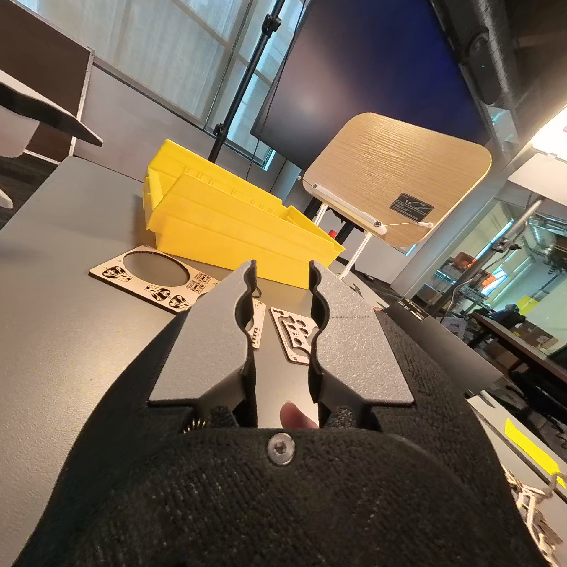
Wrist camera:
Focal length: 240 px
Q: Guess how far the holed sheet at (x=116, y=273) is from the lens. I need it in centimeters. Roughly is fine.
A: 22 centimeters
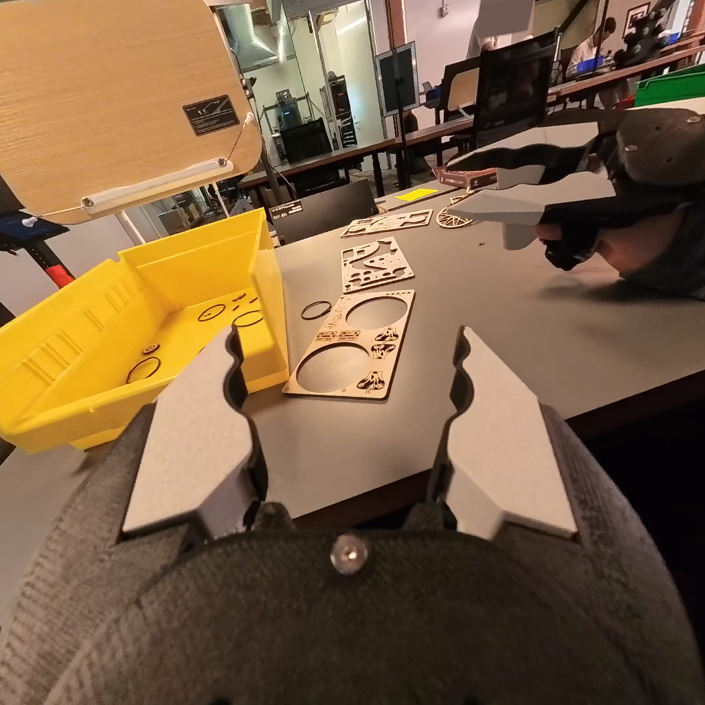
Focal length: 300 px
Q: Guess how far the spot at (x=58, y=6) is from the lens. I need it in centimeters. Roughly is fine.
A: 37 centimeters
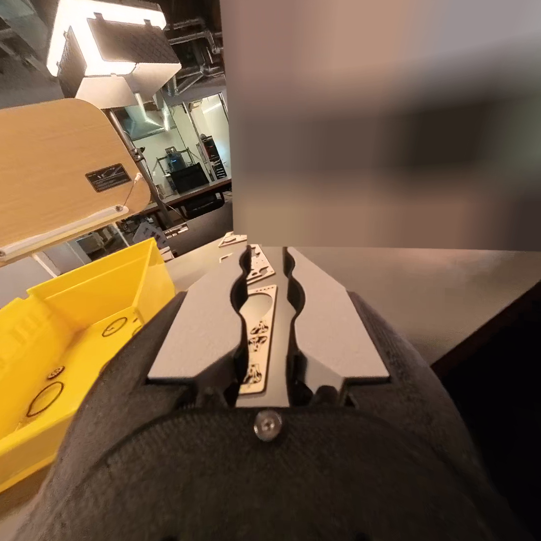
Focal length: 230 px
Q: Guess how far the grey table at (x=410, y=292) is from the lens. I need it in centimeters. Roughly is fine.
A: 24 centimeters
